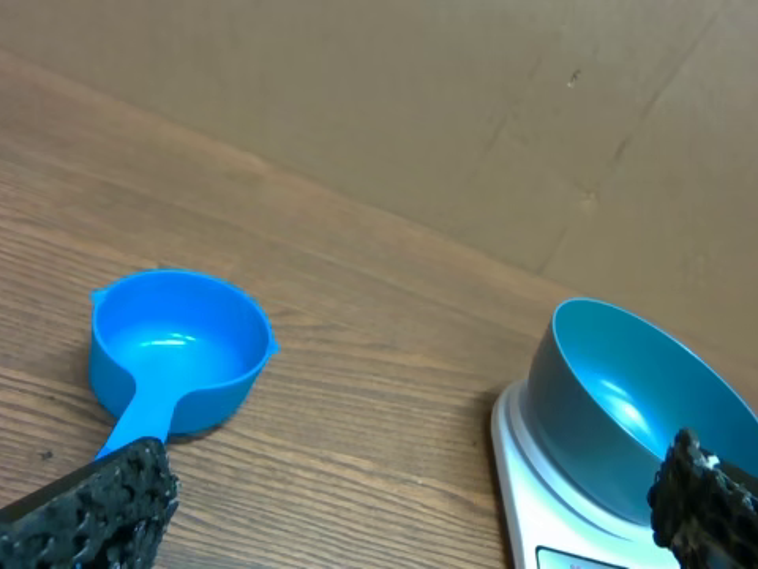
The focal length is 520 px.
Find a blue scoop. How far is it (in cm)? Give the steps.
Pixel: (182, 348)
Edge pixels: (153, 270), (195, 431)
Apparent size = sqrt((195 - 153)^2 + (431 - 270)^2) = 166 px
Physical size ≈ 9.2 cm
Distance = focal length * physical size / apparent size = 520 * 9.2 / 166 = 28.8 cm
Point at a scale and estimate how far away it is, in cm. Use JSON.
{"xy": [569, 535], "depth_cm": 30.4}
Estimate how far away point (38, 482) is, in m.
0.219
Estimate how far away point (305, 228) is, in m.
0.499
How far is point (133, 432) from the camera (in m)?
0.204
